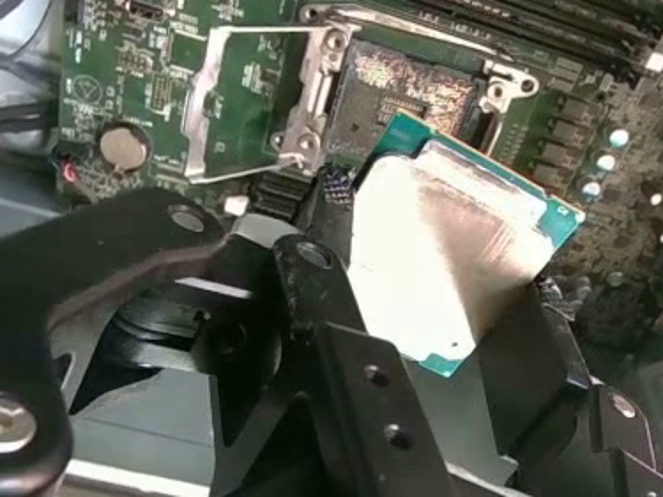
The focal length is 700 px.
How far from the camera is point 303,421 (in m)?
0.088

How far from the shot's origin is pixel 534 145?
310mm

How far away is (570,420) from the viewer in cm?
11.5

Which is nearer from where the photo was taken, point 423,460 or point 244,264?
point 423,460

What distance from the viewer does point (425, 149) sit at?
0.439 ft

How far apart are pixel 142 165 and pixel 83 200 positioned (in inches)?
1.49

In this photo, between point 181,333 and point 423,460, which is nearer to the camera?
point 423,460

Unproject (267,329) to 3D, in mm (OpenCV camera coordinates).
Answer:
(-10, 13, 110)

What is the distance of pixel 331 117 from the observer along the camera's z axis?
1.006ft

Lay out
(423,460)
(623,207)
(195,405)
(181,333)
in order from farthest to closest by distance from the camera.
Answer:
(623,207), (195,405), (181,333), (423,460)

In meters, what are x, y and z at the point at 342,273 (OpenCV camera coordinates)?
(0.002, 0.004, 0.112)

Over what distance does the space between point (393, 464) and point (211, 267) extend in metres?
0.048

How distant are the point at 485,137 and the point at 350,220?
0.191 meters

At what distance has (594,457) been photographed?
0.328 feet

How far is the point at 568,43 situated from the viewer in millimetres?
285

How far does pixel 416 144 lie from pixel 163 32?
196mm

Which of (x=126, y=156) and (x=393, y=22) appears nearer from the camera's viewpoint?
(x=393, y=22)

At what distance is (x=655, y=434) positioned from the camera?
283 millimetres

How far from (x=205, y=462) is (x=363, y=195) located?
0.144m

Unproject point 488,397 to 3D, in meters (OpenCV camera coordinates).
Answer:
(0.033, 0.031, 0.141)

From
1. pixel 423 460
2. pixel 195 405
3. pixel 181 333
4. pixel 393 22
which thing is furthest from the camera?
pixel 393 22

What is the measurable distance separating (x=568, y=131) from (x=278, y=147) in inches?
4.98

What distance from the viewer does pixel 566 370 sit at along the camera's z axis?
4.77 inches
